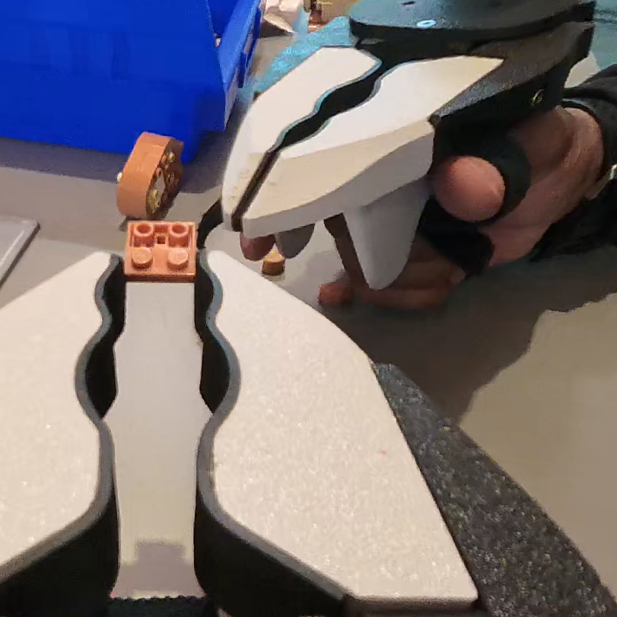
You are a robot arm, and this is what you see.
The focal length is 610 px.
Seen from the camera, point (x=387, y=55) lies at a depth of 226mm.
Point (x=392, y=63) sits 228mm from the camera.
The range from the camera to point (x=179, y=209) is 331mm.
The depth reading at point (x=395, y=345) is 287mm.
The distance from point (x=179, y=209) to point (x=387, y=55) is 147mm.
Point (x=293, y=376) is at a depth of 93mm.
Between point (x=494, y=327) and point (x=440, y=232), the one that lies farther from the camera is point (x=494, y=327).
